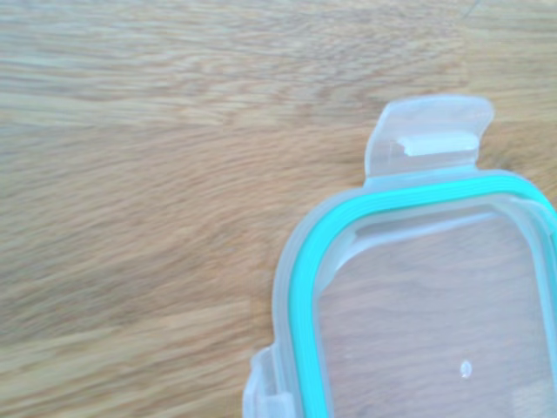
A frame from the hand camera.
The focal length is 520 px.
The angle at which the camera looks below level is 62°.
